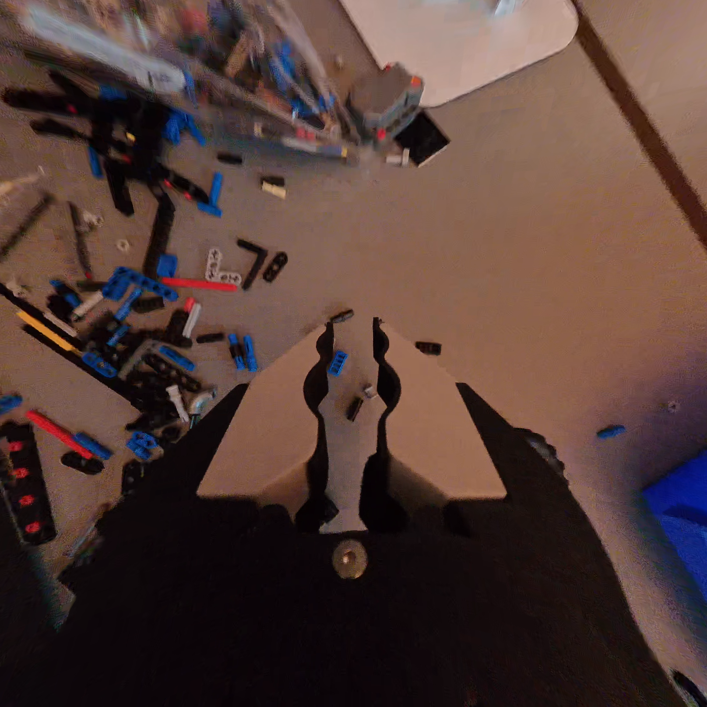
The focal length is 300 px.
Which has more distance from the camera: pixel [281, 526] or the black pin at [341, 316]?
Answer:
the black pin at [341, 316]
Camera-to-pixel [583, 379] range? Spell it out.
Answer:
twenty-one centimetres
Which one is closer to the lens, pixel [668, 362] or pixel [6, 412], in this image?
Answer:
pixel [6, 412]
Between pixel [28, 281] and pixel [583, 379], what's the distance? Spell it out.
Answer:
thirty-eight centimetres
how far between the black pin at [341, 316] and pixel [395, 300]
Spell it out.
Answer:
four centimetres
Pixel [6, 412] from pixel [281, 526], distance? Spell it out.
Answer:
twenty-four centimetres
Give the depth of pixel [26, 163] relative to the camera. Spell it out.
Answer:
twenty centimetres
